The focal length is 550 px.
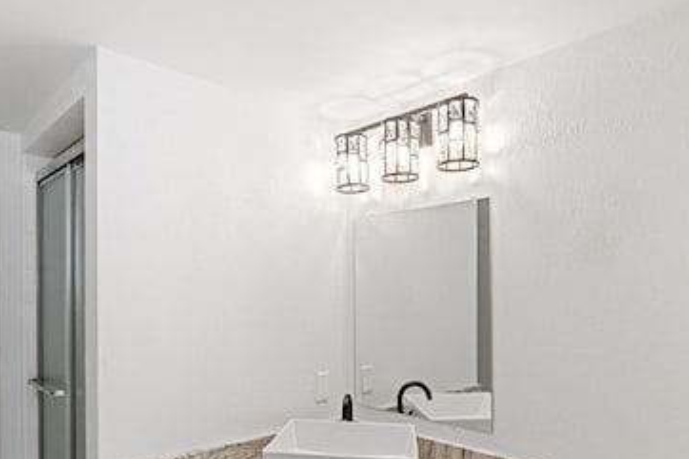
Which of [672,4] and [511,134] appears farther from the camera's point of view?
[511,134]

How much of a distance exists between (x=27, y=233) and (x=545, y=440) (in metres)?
2.35

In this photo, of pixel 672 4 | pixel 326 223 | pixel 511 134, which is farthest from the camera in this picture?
pixel 326 223

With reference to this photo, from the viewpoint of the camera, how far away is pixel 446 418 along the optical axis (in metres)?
1.96

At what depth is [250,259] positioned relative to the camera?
2.08 meters

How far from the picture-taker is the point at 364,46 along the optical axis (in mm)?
1767

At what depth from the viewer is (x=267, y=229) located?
7.06 ft

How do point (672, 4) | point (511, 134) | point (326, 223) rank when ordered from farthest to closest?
point (326, 223) → point (511, 134) → point (672, 4)

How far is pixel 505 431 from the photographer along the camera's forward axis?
179 cm

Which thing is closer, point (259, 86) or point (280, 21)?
point (280, 21)

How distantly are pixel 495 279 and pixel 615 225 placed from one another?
0.41 m

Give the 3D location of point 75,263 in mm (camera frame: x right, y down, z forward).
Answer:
(-1075, 140, 2120)

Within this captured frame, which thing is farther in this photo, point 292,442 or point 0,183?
point 0,183

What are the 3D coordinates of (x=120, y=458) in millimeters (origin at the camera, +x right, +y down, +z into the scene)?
(-710, 724, 1622)

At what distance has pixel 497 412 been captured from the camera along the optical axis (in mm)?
1816

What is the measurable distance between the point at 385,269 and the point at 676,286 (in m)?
1.04

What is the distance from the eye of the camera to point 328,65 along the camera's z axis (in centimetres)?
191

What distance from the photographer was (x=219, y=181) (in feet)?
6.62

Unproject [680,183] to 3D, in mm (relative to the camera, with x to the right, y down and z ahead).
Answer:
(875, -110, 1515)

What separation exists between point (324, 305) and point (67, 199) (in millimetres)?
1161

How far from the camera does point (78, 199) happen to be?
2.16 meters

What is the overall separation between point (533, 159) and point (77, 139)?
1831 millimetres

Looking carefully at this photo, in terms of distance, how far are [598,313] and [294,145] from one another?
51.3 inches
